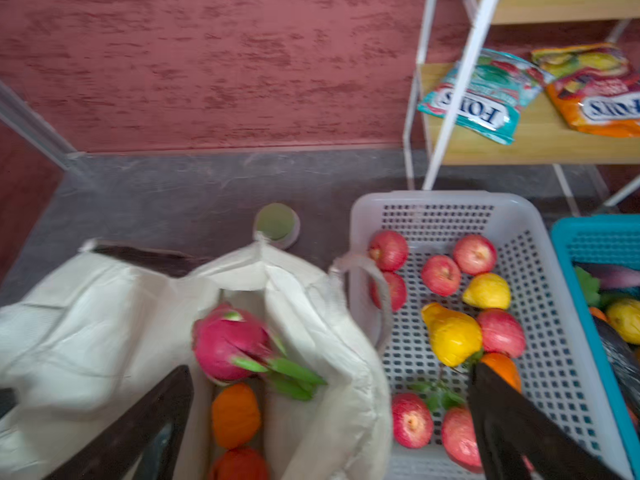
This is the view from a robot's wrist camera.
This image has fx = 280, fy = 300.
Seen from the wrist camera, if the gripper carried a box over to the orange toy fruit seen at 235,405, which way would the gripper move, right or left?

left

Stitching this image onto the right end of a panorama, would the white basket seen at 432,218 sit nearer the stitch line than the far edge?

no

